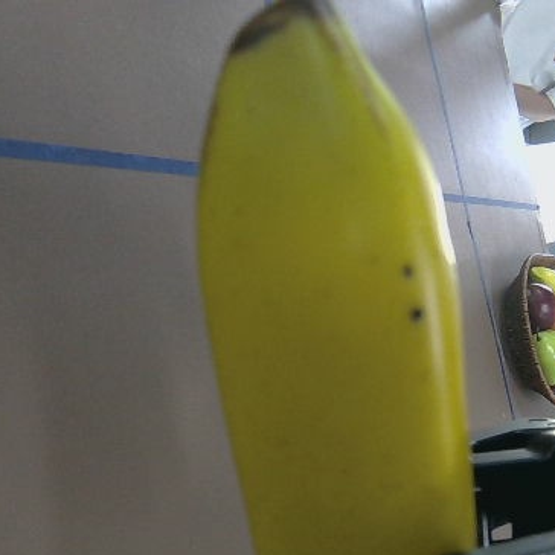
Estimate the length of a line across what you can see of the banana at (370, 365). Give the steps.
Actual size ~ 3.8 cm
Endpoints: (220, 384), (461, 355)
Size in pixels = sqrt((461 - 220)**2 + (384 - 355)**2) = 243 px
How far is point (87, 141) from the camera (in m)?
0.412
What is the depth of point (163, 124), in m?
0.470
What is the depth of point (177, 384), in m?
0.440
